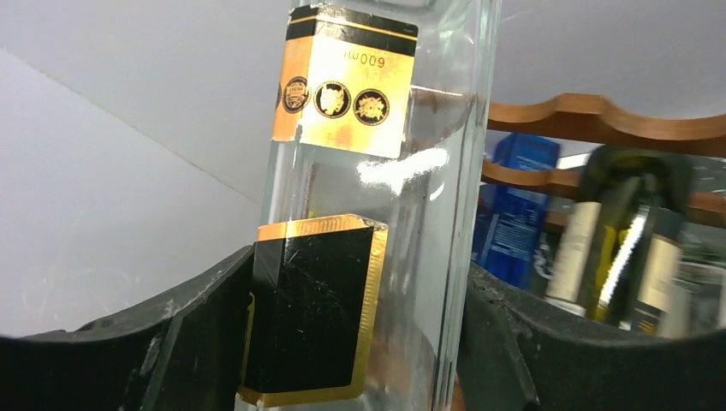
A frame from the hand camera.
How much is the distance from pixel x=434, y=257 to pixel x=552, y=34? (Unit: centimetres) About 32.5 cm
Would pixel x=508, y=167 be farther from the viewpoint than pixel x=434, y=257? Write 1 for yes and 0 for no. 1
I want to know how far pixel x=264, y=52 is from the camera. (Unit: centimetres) About 35.1 cm
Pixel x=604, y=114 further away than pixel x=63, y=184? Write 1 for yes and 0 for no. 0
